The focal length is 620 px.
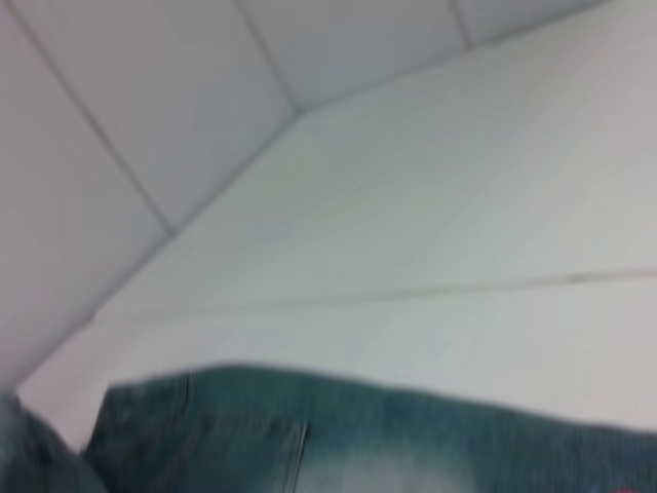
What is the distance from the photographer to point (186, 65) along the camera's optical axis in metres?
1.008

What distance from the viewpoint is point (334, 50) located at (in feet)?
3.532

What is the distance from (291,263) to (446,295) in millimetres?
252

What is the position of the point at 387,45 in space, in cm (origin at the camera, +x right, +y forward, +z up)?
(8.7, 103.8, 33.7)

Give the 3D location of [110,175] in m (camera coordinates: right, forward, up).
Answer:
(-0.329, 0.917, 0.107)

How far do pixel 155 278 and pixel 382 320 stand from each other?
0.504 meters

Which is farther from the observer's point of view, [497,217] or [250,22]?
[250,22]

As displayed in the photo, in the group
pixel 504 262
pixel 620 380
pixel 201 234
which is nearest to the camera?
pixel 620 380

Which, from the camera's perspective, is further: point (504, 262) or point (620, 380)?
point (504, 262)

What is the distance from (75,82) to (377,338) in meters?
0.635

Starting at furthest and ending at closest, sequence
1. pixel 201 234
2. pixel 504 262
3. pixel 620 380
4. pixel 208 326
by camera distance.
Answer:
pixel 201 234 > pixel 208 326 > pixel 504 262 > pixel 620 380

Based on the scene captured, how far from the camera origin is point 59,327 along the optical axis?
86.9 cm

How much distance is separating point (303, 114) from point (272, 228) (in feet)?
1.517

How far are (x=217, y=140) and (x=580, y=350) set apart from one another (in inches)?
32.05

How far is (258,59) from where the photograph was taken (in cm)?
112.3

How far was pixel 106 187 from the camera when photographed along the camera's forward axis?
0.914 meters

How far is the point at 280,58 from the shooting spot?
112.3 centimetres

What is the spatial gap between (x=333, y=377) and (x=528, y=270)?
16.0 cm

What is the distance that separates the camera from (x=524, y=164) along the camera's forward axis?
1.937ft

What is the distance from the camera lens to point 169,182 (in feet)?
3.255

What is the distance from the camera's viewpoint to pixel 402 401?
394mm

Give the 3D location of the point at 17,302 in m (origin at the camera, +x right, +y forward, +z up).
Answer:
(-0.416, 0.825, -0.071)

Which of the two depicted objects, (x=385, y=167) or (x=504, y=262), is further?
(x=385, y=167)
